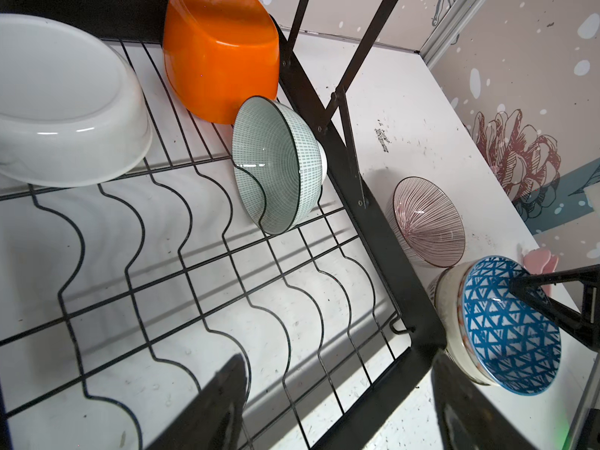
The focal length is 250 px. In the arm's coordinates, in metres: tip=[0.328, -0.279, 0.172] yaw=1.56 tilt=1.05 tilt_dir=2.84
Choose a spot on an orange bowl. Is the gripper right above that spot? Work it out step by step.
Orange bowl: pixel (220, 58)
Where the gripper would land: (254, 370)
Error right in the image ≈ -0.080 m
Error up in the image ≈ 0.223 m
Image right, in the arm's axes = (cos(yaw), sin(yaw)) = (cos(1.56), sin(1.56)) = (0.011, 1.000)
Image up, in the arm's axes = (-sin(yaw), cos(yaw)) = (-1.000, 0.011)
Move = error right × image right + error up × image up = -0.080 × (0.011, 1.000) + 0.223 × (-1.000, 0.011) = (-0.224, -0.078) m
Target = tip + move = (0.328, -0.279) + (-0.224, -0.078) = (0.104, -0.357) m
Length of the move = √((-0.224)² + (-0.078)²) = 0.237 m
Lined up (within 0.02 m)? 0.237 ≥ 0.02, so no
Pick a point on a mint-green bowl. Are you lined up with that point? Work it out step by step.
Mint-green bowl: pixel (275, 163)
Where the gripper would land: (254, 370)
Error right in the image ≈ -0.015 m (as if seen from straight overhead; perspective puts the point's pixel right of the landing spot)
Error up in the image ≈ 0.162 m
Image right, in the arm's axes = (cos(yaw), sin(yaw)) = (cos(1.56), sin(1.56)) = (0.011, 1.000)
Image up, in the arm's axes = (-sin(yaw), cos(yaw)) = (-1.000, 0.011)
Move = error right × image right + error up × image up = -0.015 × (0.011, 1.000) + 0.162 × (-1.000, 0.011) = (-0.162, -0.013) m
Target = tip + move = (0.328, -0.279) + (-0.162, -0.013) = (0.166, -0.292) m
Length of the move = √((-0.162)² + (-0.013)²) = 0.163 m
Lined up (within 0.02 m)? 0.163 ≥ 0.02, so no
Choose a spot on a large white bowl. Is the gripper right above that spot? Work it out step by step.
Large white bowl: pixel (53, 105)
Where the gripper would land: (254, 370)
Error right in the image ≈ -0.161 m
Error up in the image ≈ 0.138 m
Image right, in the arm's axes = (cos(yaw), sin(yaw)) = (cos(1.56), sin(1.56)) = (0.011, 1.000)
Image up, in the arm's axes = (-sin(yaw), cos(yaw)) = (-1.000, 0.011)
Move = error right × image right + error up × image up = -0.161 × (0.011, 1.000) + 0.138 × (-1.000, 0.011) = (-0.140, -0.159) m
Target = tip + move = (0.328, -0.279) + (-0.140, -0.159) = (0.188, -0.438) m
Length of the move = √((-0.140)² + (-0.159)²) = 0.212 m
Lined up (within 0.02 m)? 0.212 ≥ 0.02, so no
